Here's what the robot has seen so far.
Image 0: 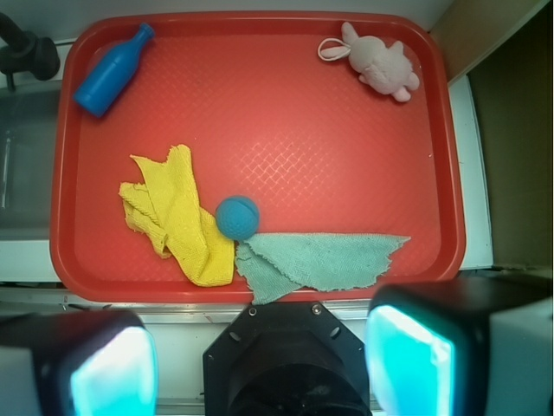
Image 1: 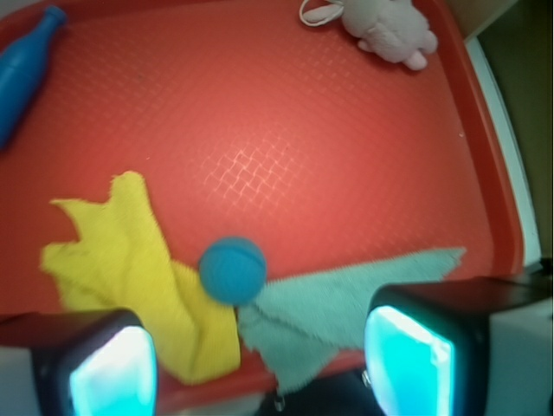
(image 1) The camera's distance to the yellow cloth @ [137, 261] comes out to 18.0 cm.
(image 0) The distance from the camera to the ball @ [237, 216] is 25.8 cm.
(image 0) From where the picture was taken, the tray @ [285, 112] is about 30.2 cm away.
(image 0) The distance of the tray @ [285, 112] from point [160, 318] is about 24.8 cm.
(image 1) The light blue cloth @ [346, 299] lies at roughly 19.6 cm from the camera.
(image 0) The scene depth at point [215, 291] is 26.5 cm.
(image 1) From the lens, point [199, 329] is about 17.9 cm away.
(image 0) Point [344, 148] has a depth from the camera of 30.1 cm.
